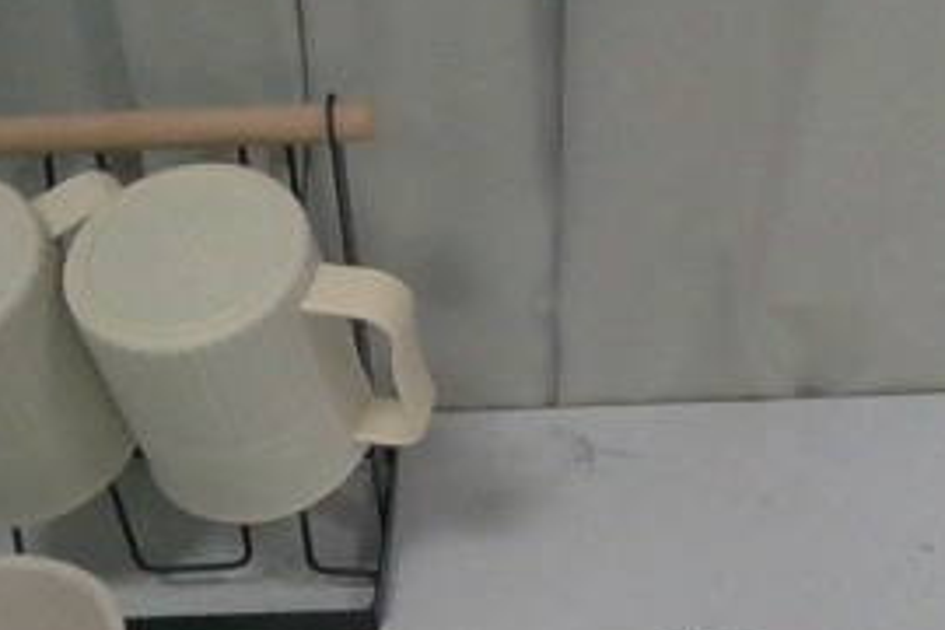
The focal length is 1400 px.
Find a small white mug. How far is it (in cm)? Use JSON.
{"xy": [211, 309], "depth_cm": 40.4}
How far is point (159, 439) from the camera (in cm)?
44.1
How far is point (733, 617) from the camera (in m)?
0.509
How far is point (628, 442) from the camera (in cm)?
60.9
